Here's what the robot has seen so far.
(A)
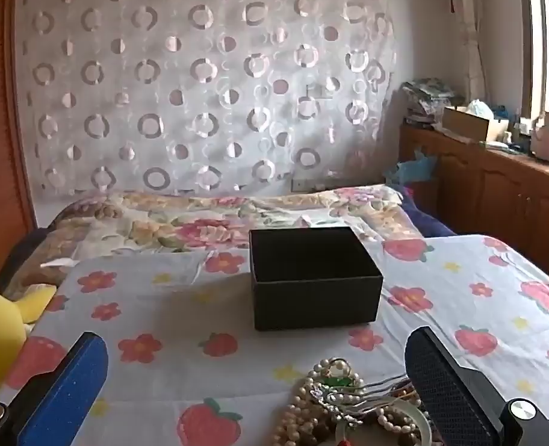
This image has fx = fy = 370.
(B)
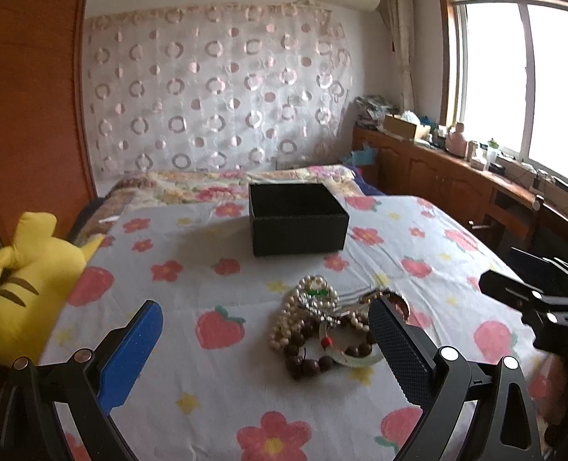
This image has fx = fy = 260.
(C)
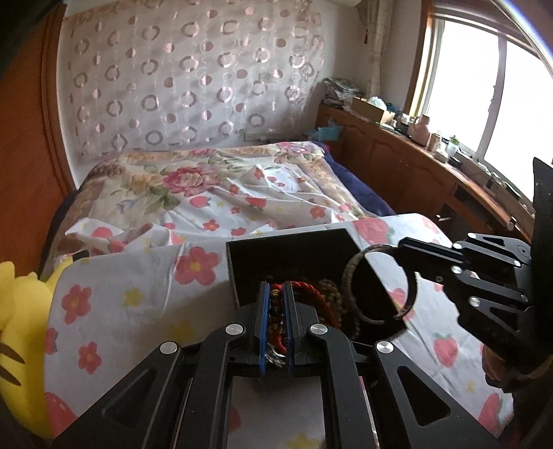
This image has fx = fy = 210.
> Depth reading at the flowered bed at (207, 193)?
roughly 0.79 metres
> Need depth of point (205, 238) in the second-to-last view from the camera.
roughly 0.37 metres
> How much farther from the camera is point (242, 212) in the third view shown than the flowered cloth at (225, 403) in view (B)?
0.56 metres
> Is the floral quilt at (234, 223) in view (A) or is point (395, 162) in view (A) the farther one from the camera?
point (395, 162) in view (A)
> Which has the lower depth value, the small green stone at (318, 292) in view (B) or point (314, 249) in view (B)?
the small green stone at (318, 292) in view (B)
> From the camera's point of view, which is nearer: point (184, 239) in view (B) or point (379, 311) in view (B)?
point (379, 311) in view (B)
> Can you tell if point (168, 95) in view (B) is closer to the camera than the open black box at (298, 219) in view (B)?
no
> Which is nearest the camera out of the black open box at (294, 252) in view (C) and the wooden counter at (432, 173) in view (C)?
the black open box
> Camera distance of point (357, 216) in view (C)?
roughly 0.82 metres
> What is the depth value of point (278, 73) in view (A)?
roughly 2.04 metres
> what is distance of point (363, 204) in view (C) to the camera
roughly 0.91 metres
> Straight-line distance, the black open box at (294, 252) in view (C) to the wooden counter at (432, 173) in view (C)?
roughly 1.31 metres
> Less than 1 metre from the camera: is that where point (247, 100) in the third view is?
no
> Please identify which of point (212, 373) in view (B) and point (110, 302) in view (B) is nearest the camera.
point (212, 373) in view (B)
